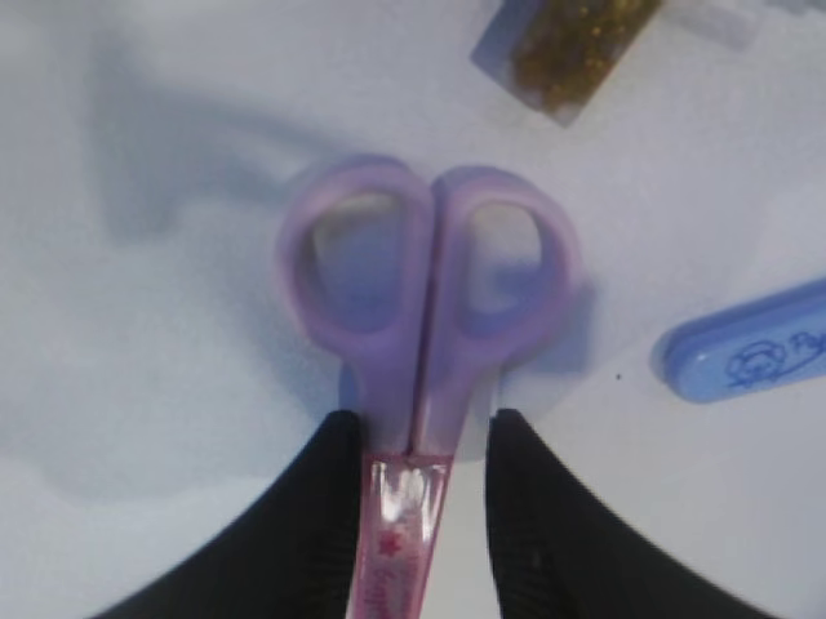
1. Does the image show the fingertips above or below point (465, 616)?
Above
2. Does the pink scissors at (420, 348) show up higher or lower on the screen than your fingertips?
Higher
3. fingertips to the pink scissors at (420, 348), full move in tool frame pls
Left: 0.2 cm / up: 2.4 cm / forward: 0.6 cm
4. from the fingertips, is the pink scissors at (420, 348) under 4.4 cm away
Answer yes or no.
Yes
